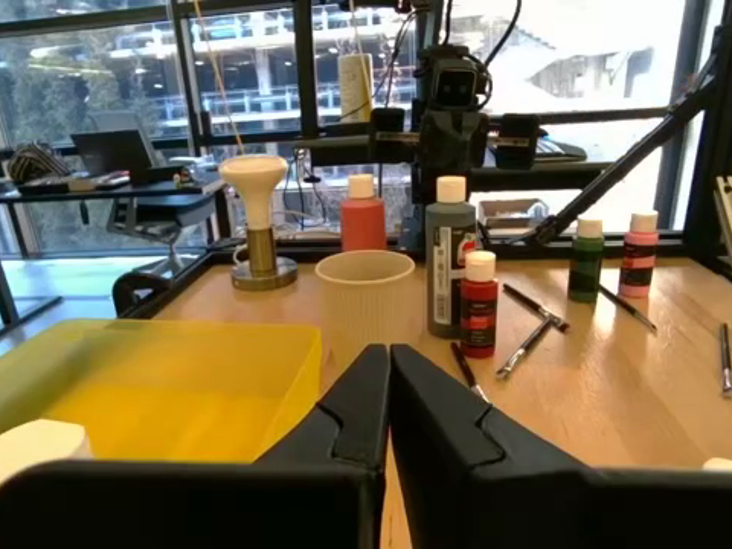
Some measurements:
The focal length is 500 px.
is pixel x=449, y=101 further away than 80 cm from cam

No

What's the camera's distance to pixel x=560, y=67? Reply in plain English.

Pixel x=560, y=67 sits about 332 cm away.

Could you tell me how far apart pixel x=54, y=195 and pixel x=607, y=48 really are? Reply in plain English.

Close to 333 cm.

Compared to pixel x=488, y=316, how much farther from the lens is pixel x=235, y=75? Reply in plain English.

The gap is 286 cm.

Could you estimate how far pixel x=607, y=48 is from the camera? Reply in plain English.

I'd estimate 326 cm.

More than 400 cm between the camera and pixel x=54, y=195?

No

